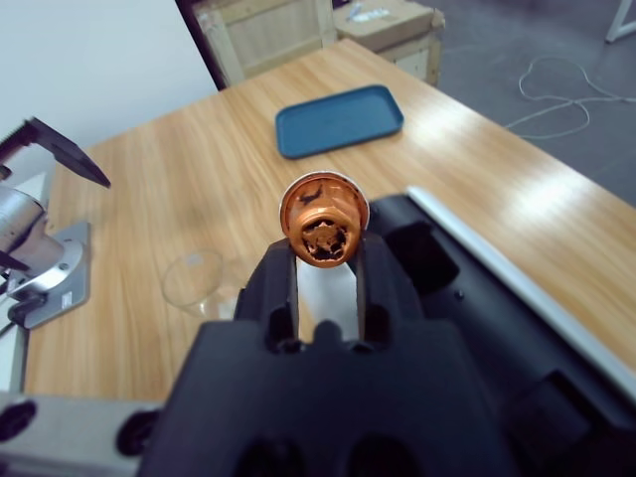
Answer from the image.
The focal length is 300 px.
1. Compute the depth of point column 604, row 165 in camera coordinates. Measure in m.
~1.34 metres.
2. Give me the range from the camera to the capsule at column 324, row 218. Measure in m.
~0.10 metres.
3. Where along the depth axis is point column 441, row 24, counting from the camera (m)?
~1.13 metres.
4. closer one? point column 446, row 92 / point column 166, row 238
Point column 166, row 238.
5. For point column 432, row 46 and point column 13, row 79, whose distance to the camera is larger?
Point column 432, row 46.
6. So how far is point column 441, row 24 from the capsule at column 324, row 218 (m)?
~1.42 metres.
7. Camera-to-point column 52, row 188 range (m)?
~0.65 metres.
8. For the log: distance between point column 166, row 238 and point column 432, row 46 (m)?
~1.27 metres.
